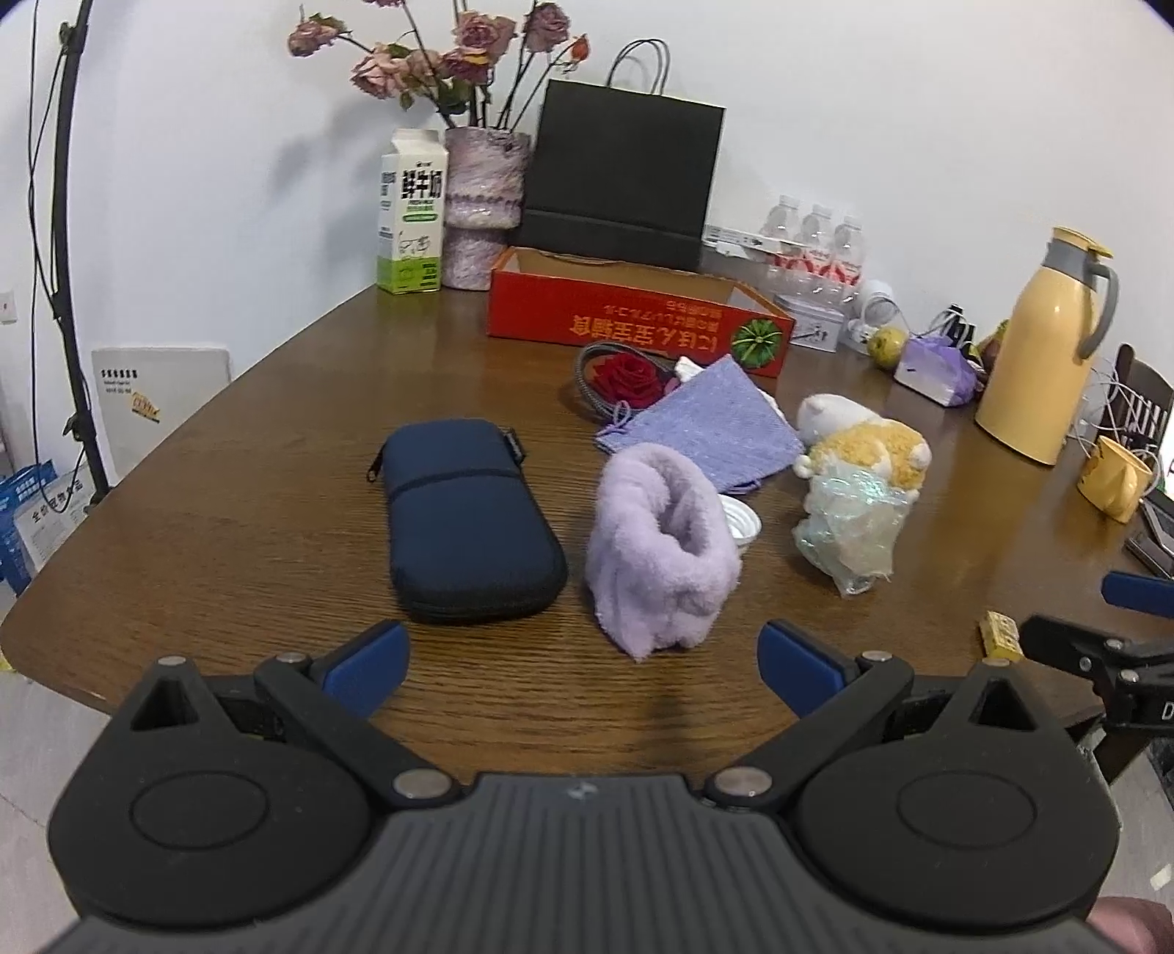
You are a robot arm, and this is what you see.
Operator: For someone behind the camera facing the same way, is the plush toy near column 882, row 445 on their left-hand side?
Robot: No
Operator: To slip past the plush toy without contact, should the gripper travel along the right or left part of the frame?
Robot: Left
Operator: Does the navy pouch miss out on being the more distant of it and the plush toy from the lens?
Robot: Yes
